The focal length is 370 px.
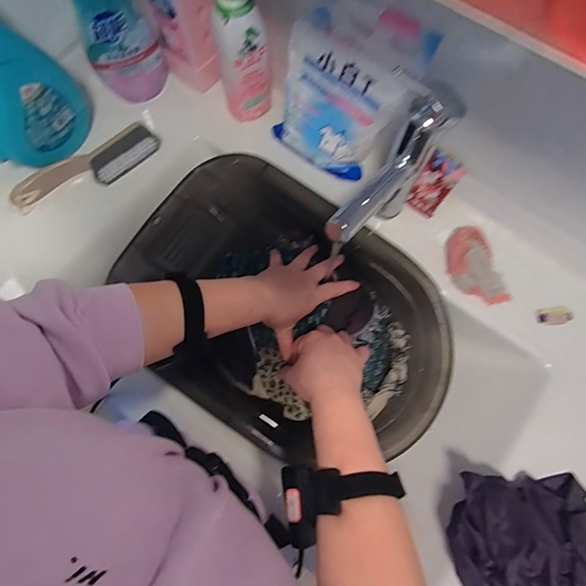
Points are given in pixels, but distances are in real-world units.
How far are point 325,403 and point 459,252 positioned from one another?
280 millimetres

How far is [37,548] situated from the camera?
0.588ft

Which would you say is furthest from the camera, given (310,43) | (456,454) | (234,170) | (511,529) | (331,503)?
(234,170)

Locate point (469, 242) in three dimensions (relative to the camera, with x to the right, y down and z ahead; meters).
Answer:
(0.236, -0.067, 0.496)

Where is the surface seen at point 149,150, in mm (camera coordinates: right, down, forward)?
(-214, -212, 552)

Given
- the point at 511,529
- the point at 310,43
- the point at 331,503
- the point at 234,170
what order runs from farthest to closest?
the point at 234,170
the point at 310,43
the point at 511,529
the point at 331,503

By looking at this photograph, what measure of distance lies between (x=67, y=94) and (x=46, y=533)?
53.2 centimetres

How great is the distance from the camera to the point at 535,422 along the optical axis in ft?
1.666

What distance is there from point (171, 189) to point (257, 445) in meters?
0.376

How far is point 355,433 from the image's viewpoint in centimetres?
34.2

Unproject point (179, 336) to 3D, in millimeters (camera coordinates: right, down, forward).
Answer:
(-111, 43, 361)

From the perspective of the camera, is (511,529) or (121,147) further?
(121,147)

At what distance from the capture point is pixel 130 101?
579mm

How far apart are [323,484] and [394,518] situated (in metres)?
0.063

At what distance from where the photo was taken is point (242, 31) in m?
0.448

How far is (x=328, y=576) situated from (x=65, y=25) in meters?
0.713

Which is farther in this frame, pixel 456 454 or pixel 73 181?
pixel 73 181

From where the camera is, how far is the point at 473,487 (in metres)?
0.417

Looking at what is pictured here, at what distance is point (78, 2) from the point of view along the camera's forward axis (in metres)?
0.453

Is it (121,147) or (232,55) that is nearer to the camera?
(232,55)

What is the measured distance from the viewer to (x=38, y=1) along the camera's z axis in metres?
0.465

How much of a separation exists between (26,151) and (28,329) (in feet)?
1.189

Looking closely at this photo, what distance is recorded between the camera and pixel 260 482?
0.432 meters
